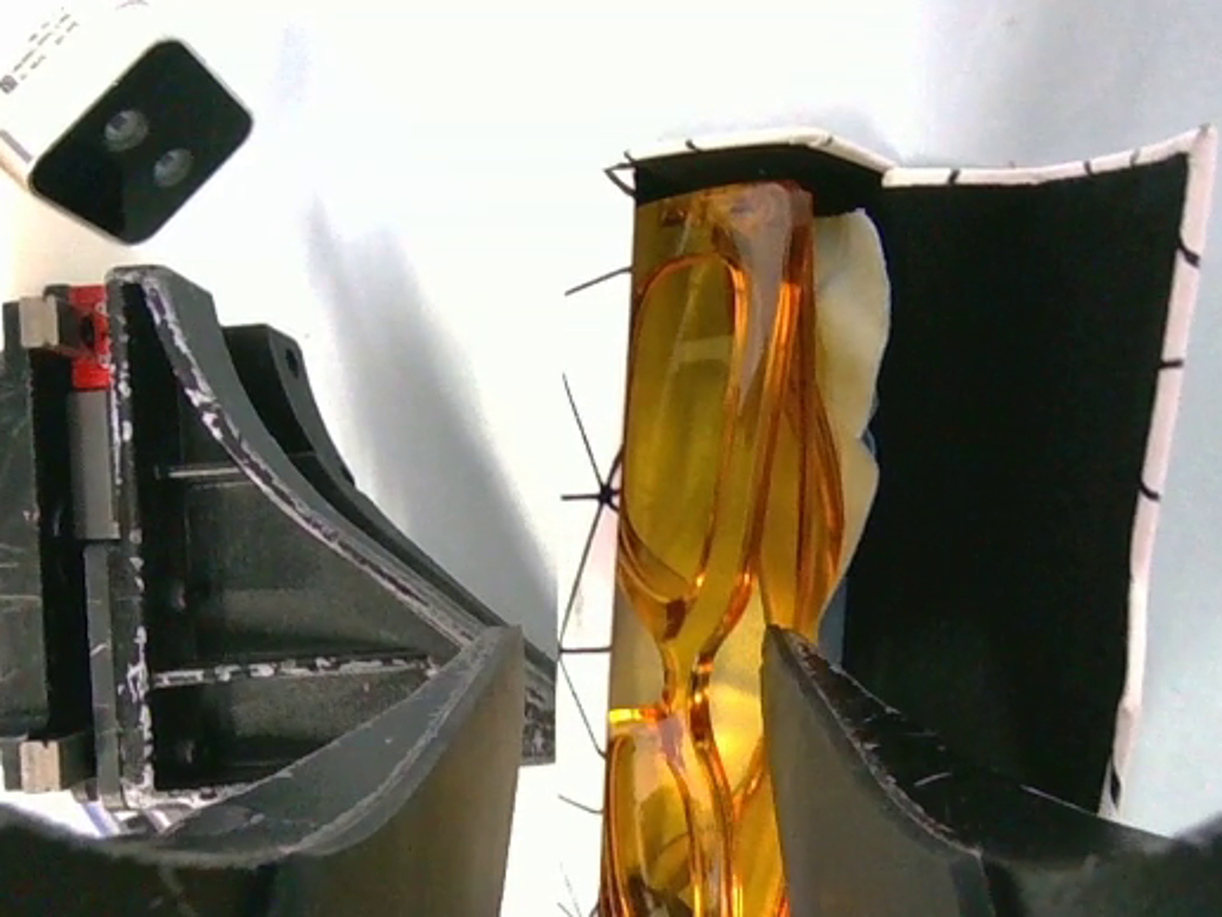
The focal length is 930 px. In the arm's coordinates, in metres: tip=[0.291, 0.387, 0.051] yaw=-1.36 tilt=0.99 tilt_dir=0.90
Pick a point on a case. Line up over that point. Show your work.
Case: at (1017, 445)
Where the gripper would land: (658, 644)
Offset right in the image ≈ 0.053 m
Offset up in the image ≈ 0.035 m
Image right, in the arm's axes = (cos(yaw), sin(yaw)) = (cos(-1.36), sin(-1.36)) = (0.209, -0.978)
Image up, in the arm's axes = (-sin(yaw), cos(yaw)) = (0.978, 0.209)
Move = offset right × image right + offset up × image up = 0.053 × (0.209, -0.978) + 0.035 × (0.978, 0.209) = (0.045, -0.045) m
Goal = tip + move = (0.291, 0.387) + (0.045, -0.045) = (0.336, 0.342) m
Length of the move = √(0.045² + (-0.045)²) = 0.064 m
Lined up already (within 0.02 m)? 0.064 ≥ 0.02, so no
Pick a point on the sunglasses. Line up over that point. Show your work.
Sunglasses: at (710, 681)
Where the gripper would land: (658, 644)
Offset right in the image ≈ 0.008 m
Offset up in the image ≈ -0.006 m
Image right, in the arm's axes = (cos(yaw), sin(yaw)) = (cos(-1.36), sin(-1.36)) = (0.209, -0.978)
Image up, in the arm's axes = (-sin(yaw), cos(yaw)) = (0.978, 0.209)
Move = offset right × image right + offset up × image up = 0.008 × (0.209, -0.978) + (-0.006) × (0.978, 0.209) = (-0.004, -0.009) m
Goal = tip + move = (0.291, 0.387) + (-0.004, -0.009) = (0.287, 0.378) m
Length of the move = √((-0.004)² + (-0.009)²) = 0.010 m
Lined up already (within 0.02 m)? 0.010 < 0.02, so yes
